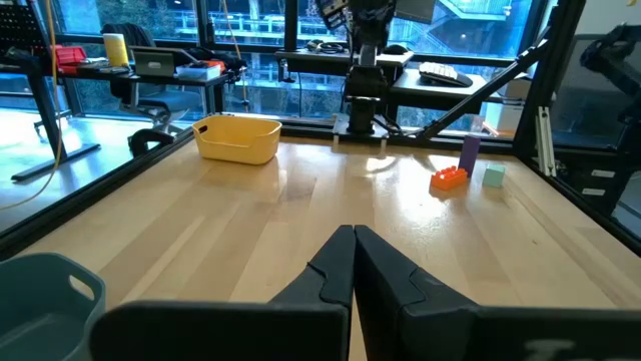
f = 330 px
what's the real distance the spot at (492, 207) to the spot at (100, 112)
4.248 m.
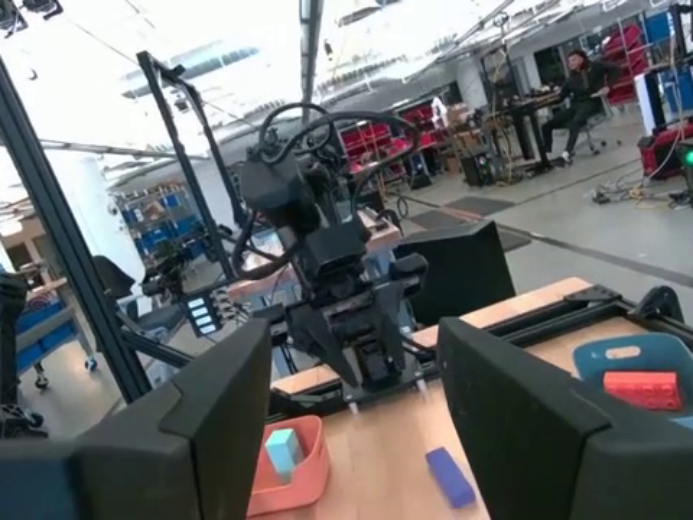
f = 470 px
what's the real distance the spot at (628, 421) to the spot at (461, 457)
0.519 m.
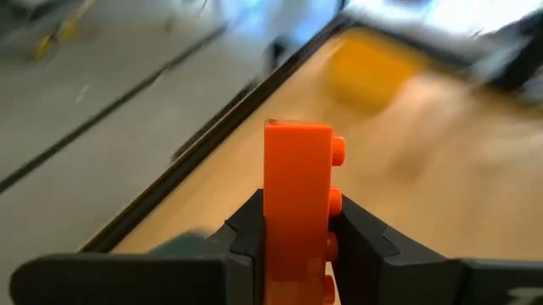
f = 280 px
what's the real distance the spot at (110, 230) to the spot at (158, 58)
1.826 m.
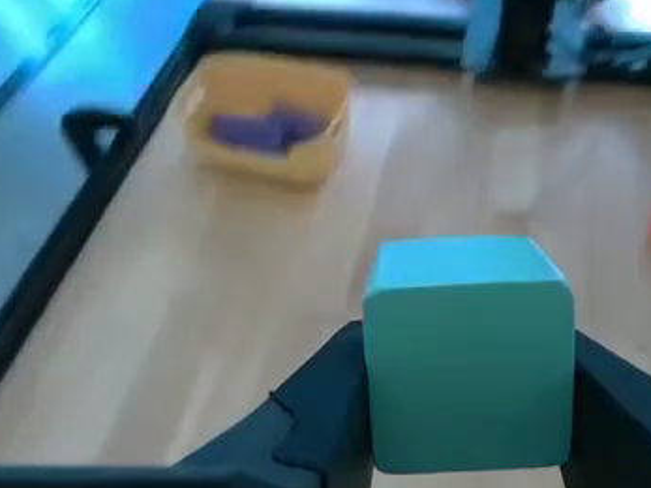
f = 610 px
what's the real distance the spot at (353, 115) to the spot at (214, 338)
0.276 m.
